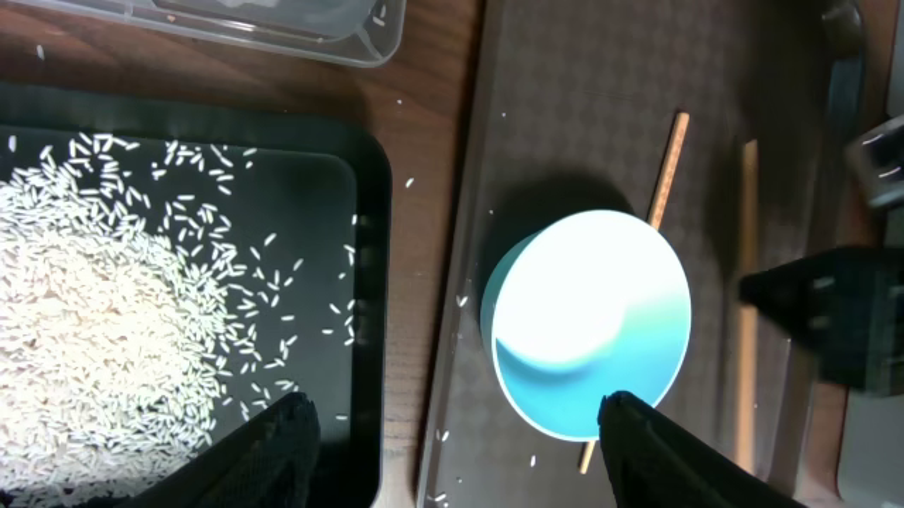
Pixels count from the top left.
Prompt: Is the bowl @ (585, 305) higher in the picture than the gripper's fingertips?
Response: Yes.

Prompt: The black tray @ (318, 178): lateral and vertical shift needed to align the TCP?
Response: 68 mm left and 6 mm up should do it.

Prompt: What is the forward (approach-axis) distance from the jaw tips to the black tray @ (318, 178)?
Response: The black tray @ (318, 178) is 152 mm ahead.

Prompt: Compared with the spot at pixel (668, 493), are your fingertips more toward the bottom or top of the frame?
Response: The fingertips are closer to the top edge than the spot at pixel (668, 493).

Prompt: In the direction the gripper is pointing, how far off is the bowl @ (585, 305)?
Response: The bowl: 167 mm.

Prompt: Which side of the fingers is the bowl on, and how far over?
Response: 80 mm right to line up with the bowl.

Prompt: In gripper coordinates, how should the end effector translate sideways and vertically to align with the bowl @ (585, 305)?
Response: To line the gripper up with the bowl @ (585, 305) in its own frame, it should move 80 mm right and 78 mm down.

